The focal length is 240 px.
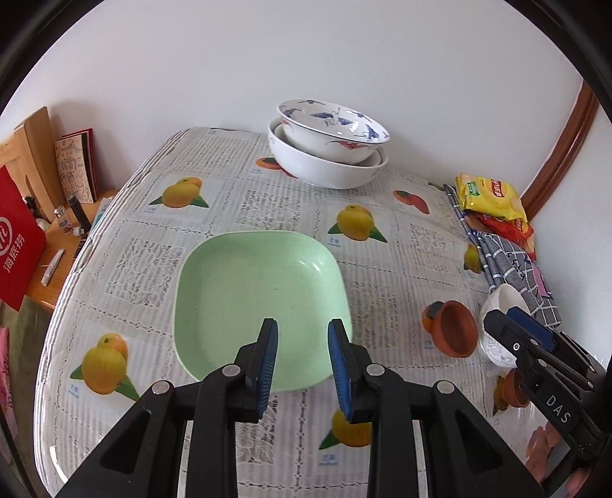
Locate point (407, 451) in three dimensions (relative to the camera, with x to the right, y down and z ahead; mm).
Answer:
(26, 46, 41)

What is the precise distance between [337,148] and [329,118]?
0.502 feet

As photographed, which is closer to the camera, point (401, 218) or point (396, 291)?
point (396, 291)

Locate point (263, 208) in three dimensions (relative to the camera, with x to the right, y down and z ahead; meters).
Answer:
(-0.050, -0.076, 0.298)

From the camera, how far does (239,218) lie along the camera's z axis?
10.87 inches

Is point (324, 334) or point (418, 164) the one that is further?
point (418, 164)

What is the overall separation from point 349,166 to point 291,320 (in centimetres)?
20.1

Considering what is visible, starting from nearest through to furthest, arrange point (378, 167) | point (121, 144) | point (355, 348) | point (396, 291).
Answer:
1. point (355, 348)
2. point (396, 291)
3. point (378, 167)
4. point (121, 144)

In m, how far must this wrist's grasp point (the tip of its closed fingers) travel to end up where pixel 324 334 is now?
0.082

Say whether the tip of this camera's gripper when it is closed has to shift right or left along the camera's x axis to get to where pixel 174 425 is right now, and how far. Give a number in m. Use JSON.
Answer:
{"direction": "left", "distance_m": 0.041}

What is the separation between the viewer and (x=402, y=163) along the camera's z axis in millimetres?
469

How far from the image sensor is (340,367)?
0.085 metres

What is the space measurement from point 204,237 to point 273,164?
0.610ft

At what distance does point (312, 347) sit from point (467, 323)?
0.658 feet

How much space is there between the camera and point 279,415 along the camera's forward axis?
0.169 metres

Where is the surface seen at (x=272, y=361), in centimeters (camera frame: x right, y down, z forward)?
(-1.2, 3.8, 9.0)

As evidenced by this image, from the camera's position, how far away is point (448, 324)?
238 mm

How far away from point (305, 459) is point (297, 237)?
0.664 feet

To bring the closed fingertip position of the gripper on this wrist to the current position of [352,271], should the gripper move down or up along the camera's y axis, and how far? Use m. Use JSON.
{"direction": "up", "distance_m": 0.029}

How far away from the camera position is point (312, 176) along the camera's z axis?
11.88 inches

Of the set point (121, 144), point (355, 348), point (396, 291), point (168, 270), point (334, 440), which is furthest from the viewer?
point (121, 144)

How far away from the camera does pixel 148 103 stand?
0.338m

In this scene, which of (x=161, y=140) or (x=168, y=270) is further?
(x=161, y=140)

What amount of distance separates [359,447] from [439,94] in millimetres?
591

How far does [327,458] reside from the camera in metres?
0.151

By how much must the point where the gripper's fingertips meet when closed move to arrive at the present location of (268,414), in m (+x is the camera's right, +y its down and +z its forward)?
(-0.028, 0.088, 0.037)

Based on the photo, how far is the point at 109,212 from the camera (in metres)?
0.240
